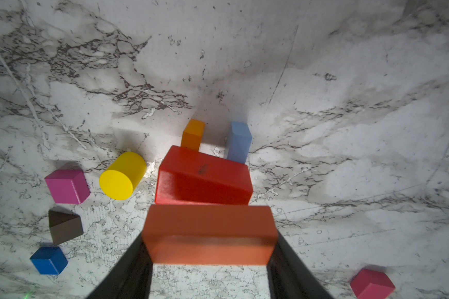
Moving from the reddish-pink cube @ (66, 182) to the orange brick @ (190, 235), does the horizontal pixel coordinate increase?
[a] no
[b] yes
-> b
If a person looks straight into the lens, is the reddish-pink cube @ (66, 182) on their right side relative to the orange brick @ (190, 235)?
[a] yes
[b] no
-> a
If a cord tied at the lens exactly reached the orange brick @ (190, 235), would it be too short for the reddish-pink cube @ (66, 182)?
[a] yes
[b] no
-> a
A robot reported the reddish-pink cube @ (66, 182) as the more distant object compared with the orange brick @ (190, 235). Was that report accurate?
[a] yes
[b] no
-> a
